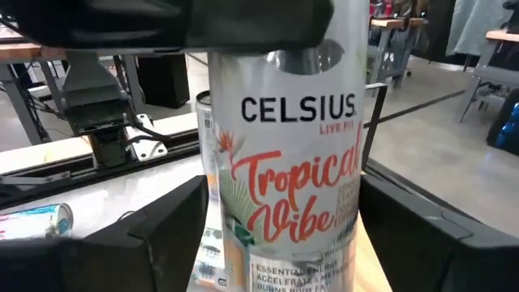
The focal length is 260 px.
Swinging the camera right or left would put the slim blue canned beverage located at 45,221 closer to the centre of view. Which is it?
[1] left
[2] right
1

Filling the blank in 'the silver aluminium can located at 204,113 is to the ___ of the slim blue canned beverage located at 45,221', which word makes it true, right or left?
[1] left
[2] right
2

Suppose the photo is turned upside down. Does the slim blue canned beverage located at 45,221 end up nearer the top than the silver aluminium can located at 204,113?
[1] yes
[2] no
1

